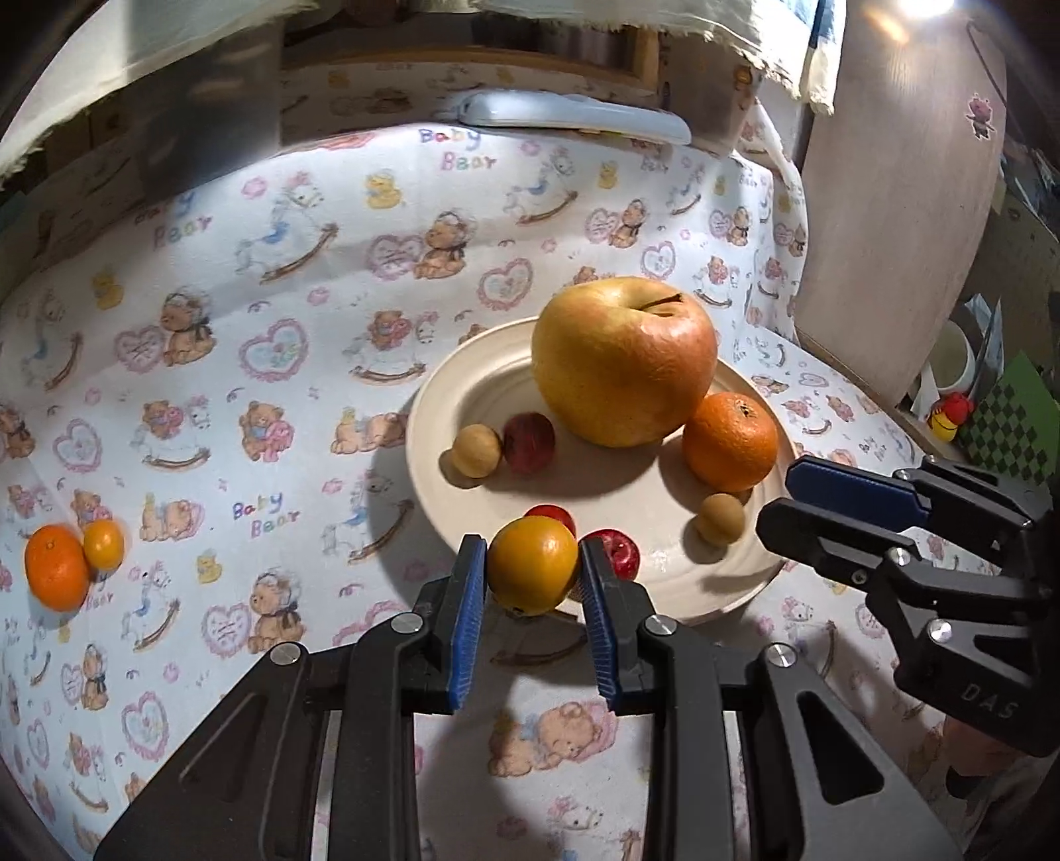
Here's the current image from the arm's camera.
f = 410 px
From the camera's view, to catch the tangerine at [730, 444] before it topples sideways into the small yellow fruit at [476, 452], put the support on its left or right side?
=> Left
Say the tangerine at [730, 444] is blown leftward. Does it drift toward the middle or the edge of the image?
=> The middle
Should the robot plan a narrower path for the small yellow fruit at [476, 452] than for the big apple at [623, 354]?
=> Yes
